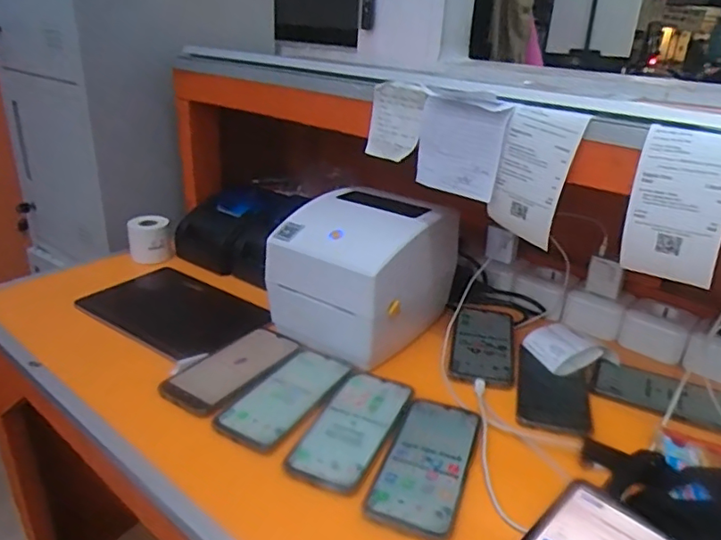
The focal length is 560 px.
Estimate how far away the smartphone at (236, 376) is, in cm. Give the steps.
Opposite edges: (174, 403), (290, 339)
True size across the view ≈ 16.1 cm
Apparent size = √((290 - 174)² + (403 - 339)²) = 132 px
Distance = focal length × true size / apparent size = 560 × 16.1 / 132 = 68.3 cm
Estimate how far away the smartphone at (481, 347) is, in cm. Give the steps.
Opposite edges: (487, 310), (487, 384)
True size across the view ≈ 10.0 cm
Apparent size = 384 - 310 = 74 px
Distance = focal length × true size / apparent size = 560 × 10.0 / 74 = 75.7 cm
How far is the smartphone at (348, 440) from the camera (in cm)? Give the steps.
Opposite edges: (379, 377), (314, 484)
True size across the view ≈ 13.1 cm
Apparent size = √((379 - 314)² + (484 - 377)²) = 125 px
Distance = focal length × true size / apparent size = 560 × 13.1 / 125 = 58.7 cm
